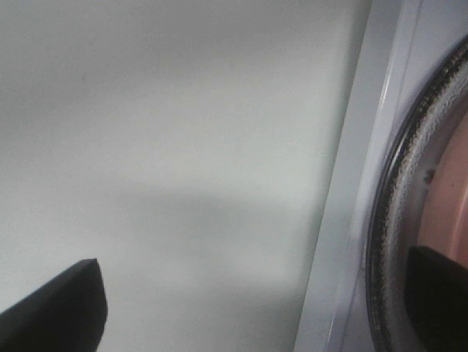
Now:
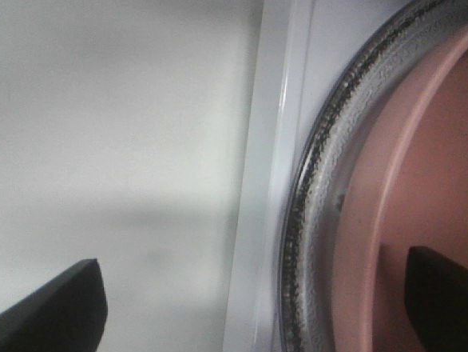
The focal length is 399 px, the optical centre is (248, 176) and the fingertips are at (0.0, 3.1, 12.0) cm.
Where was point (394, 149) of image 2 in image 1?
out of view
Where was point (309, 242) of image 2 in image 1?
[397, 214]
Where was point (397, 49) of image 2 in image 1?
out of view
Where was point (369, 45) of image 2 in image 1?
out of view
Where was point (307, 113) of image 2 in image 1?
[407, 94]
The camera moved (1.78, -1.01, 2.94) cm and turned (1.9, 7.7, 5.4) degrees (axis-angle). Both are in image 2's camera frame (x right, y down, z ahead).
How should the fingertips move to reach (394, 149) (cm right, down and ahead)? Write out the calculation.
Match in image 1: out of view, so can't triangulate
Depth: about 10.7 cm
Right of the camera = (x - centre x) * depth / focal length = (394 - 248) * 10.7 / 399 = 3.9 cm
Down from the camera = (y - centre y) * depth / focal length = (149 - 176) * 10.7 / 399 = -0.7 cm
From the fingertips = (right, down, depth) - fingertips = (3.9, -0.7, 10.7) - (0.0, 3.1, 12.0) = (3.9, -3.8, -1.3) cm
If I closed now, would that point be between the fingertips? no
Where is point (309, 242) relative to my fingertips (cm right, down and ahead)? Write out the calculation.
Match in image 1: (397, 214)
Lens distortion: small
Without the rotation = (397, 214) rotated by (-1.9, -7.7, -5.4) degrees = (342, 214)
Parallax in x = 342 - 309 = 33 px
Pixels from centre = 342 - 248 = 94 px
Depth = (focal length * move right - pixels from centre * move ahead) / parallax = (399 * 1.78 - 94 * 2.94) / 33 = (710.22 - 276.36) / 33 = 433.86 / 33 = 13.1 cm
Right of the camera = (x - centre x) * depth / focal length = (309 - 248) * 13.1 / 399 = 2.0 cm
Down from the camera = (y - centre y) * depth / focal length = (242 - 176) * 13.1 / 399 = 2.2 cm
From the fingertips = (right, down, depth) - fingertips = (2.0, 2.2, 13.1) - (0.0, 3.1, 12.0) = (2.0, -0.9, 1.1) cm
If I closed now, would that point be between the fingertips? maybe
